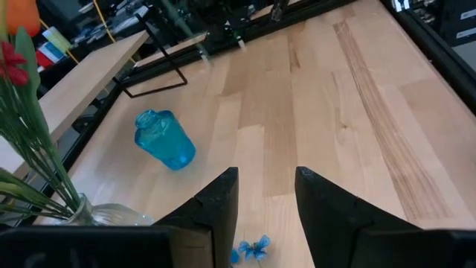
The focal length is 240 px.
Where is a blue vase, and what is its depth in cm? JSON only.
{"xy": [162, 138], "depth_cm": 34.8}
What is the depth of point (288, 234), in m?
0.255
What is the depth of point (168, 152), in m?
0.366
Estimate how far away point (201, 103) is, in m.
0.509
